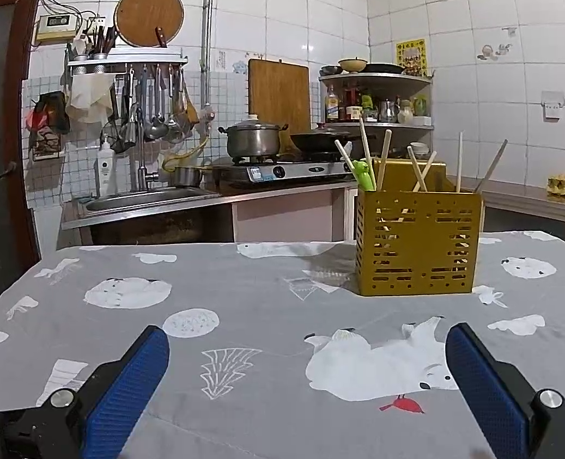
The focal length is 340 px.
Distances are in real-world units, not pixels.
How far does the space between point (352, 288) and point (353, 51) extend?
2.327 metres

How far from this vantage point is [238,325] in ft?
1.115

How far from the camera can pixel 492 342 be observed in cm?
27.2

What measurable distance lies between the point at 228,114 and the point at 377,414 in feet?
5.805

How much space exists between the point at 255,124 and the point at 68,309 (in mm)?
1233

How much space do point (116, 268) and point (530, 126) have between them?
81.05 inches

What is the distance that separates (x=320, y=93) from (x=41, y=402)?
2.221m

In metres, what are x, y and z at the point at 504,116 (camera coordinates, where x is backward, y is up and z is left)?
(-1.605, 0.686, -1.308)

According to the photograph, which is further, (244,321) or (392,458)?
(244,321)

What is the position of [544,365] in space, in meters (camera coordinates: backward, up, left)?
(-0.220, -0.125, -0.237)

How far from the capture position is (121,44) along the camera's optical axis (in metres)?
1.334

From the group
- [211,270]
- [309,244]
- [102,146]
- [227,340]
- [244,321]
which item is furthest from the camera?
[102,146]

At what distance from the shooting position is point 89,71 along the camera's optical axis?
3.982 ft

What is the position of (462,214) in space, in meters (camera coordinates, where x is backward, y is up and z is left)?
(-0.369, 0.019, -0.218)

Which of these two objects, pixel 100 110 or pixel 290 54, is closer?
pixel 100 110

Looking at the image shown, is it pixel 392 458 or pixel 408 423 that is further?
pixel 408 423

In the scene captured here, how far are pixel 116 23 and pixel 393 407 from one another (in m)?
1.799

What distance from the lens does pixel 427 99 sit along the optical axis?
6.590ft

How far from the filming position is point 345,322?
0.341 metres

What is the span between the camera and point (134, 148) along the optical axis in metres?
1.454

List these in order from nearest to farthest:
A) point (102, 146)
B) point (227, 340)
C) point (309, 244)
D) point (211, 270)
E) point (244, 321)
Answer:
point (227, 340)
point (244, 321)
point (211, 270)
point (309, 244)
point (102, 146)

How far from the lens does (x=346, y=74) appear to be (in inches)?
77.12

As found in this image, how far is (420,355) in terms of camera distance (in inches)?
10.66
